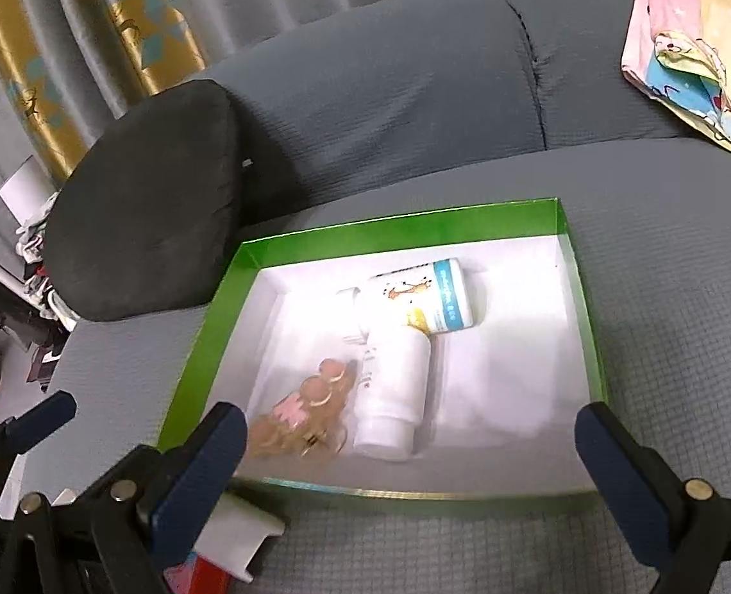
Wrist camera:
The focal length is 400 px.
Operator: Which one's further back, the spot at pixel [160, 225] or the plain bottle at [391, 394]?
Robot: The spot at pixel [160, 225]
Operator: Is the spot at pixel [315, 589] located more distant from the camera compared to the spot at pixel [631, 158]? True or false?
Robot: False
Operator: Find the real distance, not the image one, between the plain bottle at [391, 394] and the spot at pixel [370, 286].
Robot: ~82 millimetres
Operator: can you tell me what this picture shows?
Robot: a gripper's view of a green-rimmed white box on a grey sofa, holding two white bottles and a pinkish-brown item, with a dark cushion and a pastel cloth nearby.
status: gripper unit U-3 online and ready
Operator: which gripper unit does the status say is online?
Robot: U-3
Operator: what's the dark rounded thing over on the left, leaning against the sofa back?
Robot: a dark cushion
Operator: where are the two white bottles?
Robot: they're in the open box with the green rim.
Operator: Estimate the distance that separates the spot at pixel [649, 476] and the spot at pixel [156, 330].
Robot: ~483 millimetres
